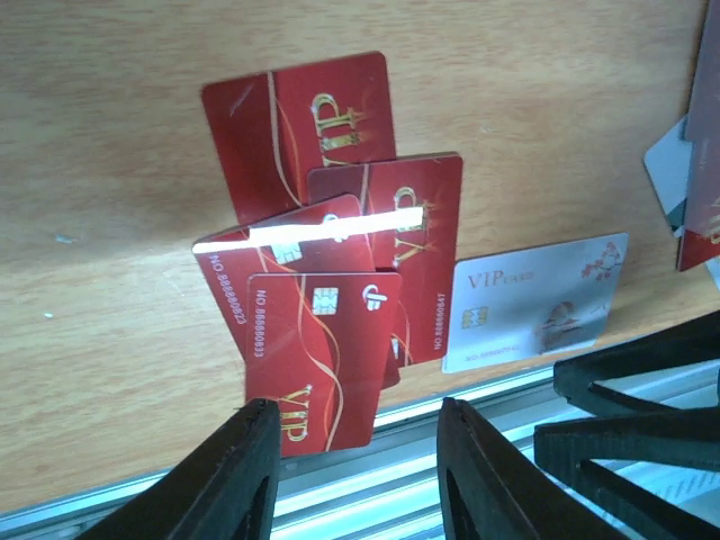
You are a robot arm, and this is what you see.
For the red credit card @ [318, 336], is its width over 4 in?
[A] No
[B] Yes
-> [A]
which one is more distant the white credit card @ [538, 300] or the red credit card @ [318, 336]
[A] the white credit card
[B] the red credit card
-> [A]
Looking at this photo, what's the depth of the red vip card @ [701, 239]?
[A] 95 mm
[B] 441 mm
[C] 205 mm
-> [C]
